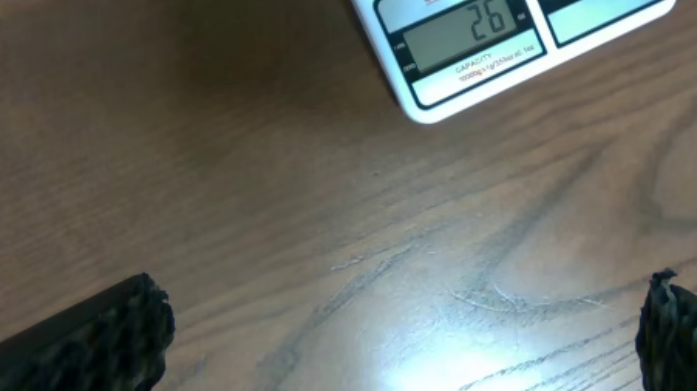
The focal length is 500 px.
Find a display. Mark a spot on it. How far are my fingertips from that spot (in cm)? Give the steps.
Where the fingertips would meet: pixel (404, 314), depth ≈ 9.5 cm
Display: pixel (475, 25), depth ≈ 23.2 cm
Ahead = object depth − fingertip depth = 23.2 − 9.5 = 13.7 cm
Right of the fingertips ≈ 3.1 cm
Down from the fingertips ≈ -8.5 cm
Total distance = √(ahead² + right² + down²) = √(13.7² + 3.1² + (-8.5)²) = 16.4 cm
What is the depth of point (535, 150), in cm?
25.1
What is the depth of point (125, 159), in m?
0.227
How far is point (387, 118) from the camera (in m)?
0.243
